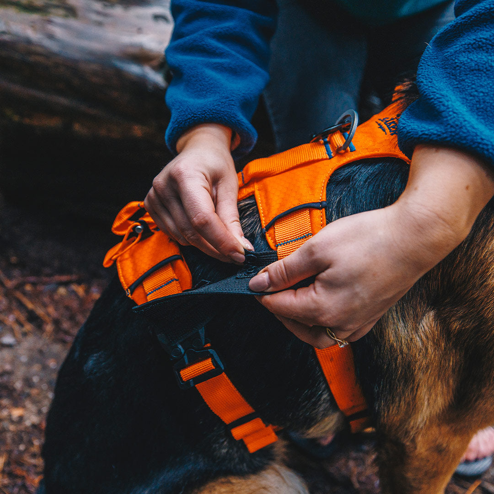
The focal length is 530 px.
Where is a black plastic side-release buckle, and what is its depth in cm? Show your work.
Position in the image: (192, 357)
Edge pixels: (158, 334), (216, 376)
Size in the image = sqrt((216 - 158)**2 + (376 - 334)**2) = 72 px
True size ~ 5.6 cm
Distance = focal length * true size / size in the image = 530 * 5.6 / 72 = 41.2 cm
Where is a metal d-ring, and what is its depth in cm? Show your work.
Position in the image: (341, 127)
Edge pixels: (310, 142), (358, 117)
Size in the image = sqrt((358 - 310)**2 + (142 - 117)**2) = 54 px
True size ~ 4.3 cm
Distance = focal length * true size / size in the image = 530 * 4.3 / 54 = 42.2 cm
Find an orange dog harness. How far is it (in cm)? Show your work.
Position in the image: (283, 234)
Edge pixels: (185, 387), (394, 103)
Size in the image = sqrt((394 - 185)**2 + (387 - 103)**2) = 353 px
True size ~ 28.3 cm
Distance = focal length * true size / size in the image = 530 * 28.3 / 353 = 42.5 cm
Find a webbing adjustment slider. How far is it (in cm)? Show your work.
Position in the image: (197, 367)
Edge pixels: (175, 376), (218, 357)
Size in the image = sqrt((218 - 175)**2 + (376 - 357)**2) = 47 px
True size ~ 3.7 cm
Distance = focal length * true size / size in the image = 530 * 3.7 / 47 = 41.7 cm
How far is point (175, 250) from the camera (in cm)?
43.3
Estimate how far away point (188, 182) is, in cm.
40.4
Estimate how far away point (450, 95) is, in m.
0.344
